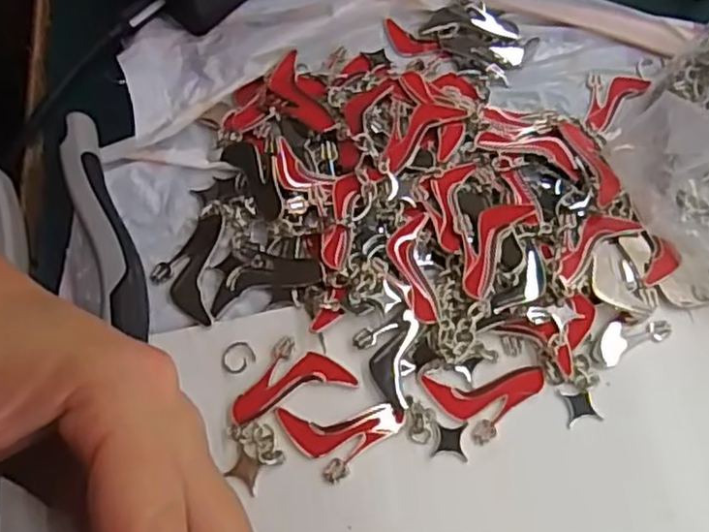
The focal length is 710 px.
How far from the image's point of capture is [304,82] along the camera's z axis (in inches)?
12.69

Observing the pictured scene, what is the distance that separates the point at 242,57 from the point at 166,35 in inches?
1.68

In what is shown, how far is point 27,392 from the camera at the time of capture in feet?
0.541

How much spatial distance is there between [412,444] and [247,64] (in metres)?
0.175

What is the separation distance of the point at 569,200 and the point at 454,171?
0.050m

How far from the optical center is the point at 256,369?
0.907 ft

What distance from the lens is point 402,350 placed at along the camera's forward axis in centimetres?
27.2

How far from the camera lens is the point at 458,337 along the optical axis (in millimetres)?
273

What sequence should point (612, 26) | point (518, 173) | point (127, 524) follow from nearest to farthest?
1. point (127, 524)
2. point (518, 173)
3. point (612, 26)

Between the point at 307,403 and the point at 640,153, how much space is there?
18.2 cm

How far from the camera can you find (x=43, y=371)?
0.546ft

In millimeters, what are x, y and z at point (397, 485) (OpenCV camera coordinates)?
(16, 79, 260)

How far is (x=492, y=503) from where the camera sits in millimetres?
258

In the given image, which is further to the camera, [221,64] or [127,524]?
[221,64]

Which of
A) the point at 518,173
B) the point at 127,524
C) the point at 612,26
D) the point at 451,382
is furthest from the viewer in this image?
the point at 612,26

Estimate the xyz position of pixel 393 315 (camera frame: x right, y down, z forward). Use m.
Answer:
(0.016, 0.019, 0.279)

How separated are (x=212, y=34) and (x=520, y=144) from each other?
153 mm

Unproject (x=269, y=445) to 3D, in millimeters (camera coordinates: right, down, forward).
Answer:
(-30, 65, 265)

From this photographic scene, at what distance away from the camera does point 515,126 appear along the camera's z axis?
316mm

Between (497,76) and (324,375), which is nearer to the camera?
(324,375)

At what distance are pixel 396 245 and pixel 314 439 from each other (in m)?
0.082

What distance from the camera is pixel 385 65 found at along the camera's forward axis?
326mm
